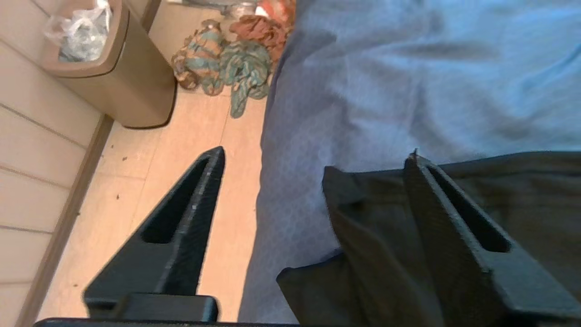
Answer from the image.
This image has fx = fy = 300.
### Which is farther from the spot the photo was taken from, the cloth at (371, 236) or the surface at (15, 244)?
surface at (15, 244)

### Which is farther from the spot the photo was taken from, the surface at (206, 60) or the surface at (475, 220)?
surface at (206, 60)

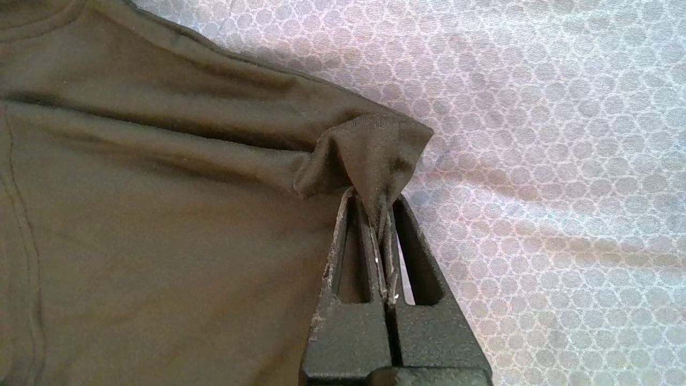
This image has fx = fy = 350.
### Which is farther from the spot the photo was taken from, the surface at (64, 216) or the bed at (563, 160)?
surface at (64, 216)

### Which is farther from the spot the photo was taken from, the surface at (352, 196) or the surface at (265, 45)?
surface at (265, 45)

